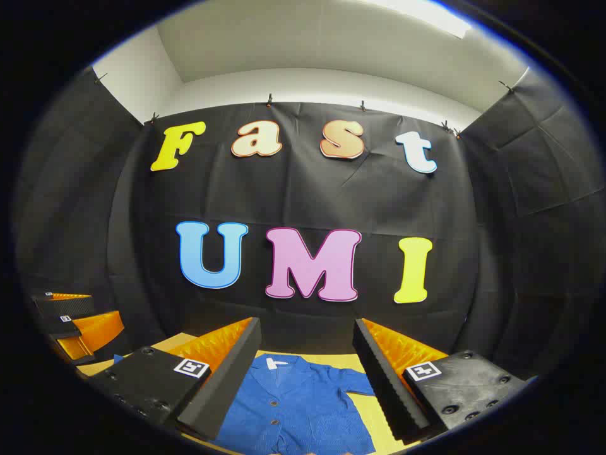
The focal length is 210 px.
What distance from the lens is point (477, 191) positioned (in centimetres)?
81.1

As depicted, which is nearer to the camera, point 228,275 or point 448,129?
point 228,275

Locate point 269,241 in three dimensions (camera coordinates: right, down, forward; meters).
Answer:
(-0.132, 0.061, 0.797)

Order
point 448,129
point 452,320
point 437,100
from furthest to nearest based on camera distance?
point 437,100 → point 448,129 → point 452,320

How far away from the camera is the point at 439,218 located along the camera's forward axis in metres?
0.79

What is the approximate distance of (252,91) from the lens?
3.323 ft

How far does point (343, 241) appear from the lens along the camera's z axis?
0.77 m

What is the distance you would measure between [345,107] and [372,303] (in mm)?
1175

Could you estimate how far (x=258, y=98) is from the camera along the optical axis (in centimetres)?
100.6

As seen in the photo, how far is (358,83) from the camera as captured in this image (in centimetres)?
116.6

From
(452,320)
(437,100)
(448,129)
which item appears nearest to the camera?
(452,320)

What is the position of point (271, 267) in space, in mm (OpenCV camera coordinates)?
(-127, 180, 782)

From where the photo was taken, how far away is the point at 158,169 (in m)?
0.82

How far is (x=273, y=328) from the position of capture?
0.75 metres

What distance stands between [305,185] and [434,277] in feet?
2.40

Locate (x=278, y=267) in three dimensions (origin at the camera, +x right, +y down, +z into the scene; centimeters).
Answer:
(-9.8, 17.7, 77.2)

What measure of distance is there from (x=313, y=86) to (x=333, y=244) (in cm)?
125.9

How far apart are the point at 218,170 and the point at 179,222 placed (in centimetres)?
32.2

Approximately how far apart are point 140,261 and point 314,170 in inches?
38.41

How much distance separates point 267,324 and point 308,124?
1095 millimetres

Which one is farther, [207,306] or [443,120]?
[443,120]

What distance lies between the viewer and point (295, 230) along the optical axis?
795 millimetres

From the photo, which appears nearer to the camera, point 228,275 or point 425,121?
point 228,275
